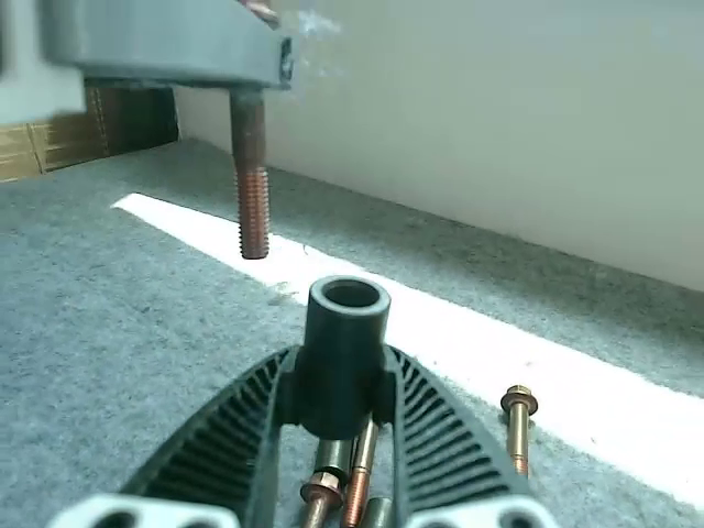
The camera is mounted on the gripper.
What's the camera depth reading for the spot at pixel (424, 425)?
10 centimeters
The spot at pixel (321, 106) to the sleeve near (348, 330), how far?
50 centimeters
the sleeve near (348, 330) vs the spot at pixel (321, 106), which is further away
the spot at pixel (321, 106)
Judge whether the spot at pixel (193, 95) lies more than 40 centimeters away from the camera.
yes
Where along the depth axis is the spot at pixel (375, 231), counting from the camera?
49 centimeters
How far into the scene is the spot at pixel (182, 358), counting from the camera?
32 centimeters
